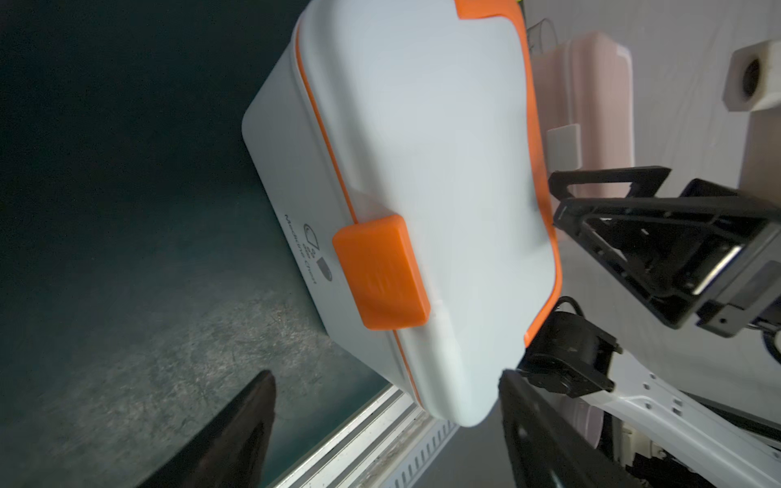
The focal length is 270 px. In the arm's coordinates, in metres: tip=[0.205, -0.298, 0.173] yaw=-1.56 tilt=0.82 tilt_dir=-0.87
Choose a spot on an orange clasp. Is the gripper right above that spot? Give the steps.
Orange clasp: at (380, 271)
Going straight down, the gripper lands at: (256, 307)
Gap right in the picture ≈ 0.016 m
Gap up in the picture ≈ 0.037 m
Picture right, in the arm's axes = (cos(yaw), sin(yaw)) = (cos(-1.56), sin(-1.56)) = (0.011, -1.000)
Picture up, in the arm's axes = (-sin(yaw), cos(yaw)) = (1.000, 0.011)
Move = gap right · picture right + gap up · picture up = 0.016 · (0.011, -1.000) + 0.037 · (1.000, 0.011) = (0.037, -0.016) m
Goal = tip + move = (0.205, -0.298) + (0.037, -0.016) = (0.242, -0.314) m
Length of the move = √(0.037² + (-0.016)²) = 0.040 m
Lined up (within 0.02 m)? 0.040 ≥ 0.02, so no
